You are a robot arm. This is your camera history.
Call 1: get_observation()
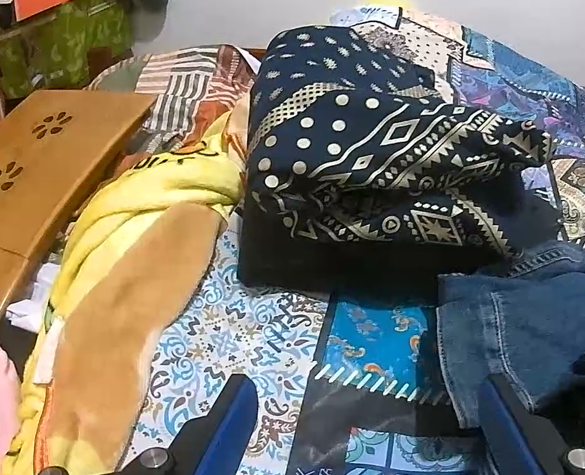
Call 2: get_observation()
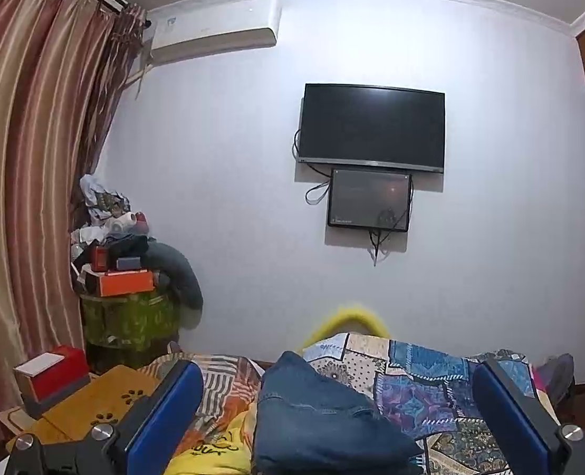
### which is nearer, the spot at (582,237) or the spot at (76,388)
the spot at (76,388)

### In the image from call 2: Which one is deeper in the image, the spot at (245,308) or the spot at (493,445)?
the spot at (245,308)

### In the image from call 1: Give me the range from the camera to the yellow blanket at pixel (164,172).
roughly 0.323 m

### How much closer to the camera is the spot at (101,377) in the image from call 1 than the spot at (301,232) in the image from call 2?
1.421 m

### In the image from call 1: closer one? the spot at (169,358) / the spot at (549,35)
the spot at (169,358)

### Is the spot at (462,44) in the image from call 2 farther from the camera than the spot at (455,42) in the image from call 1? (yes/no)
yes

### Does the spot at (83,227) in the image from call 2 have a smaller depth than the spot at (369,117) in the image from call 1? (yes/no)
no

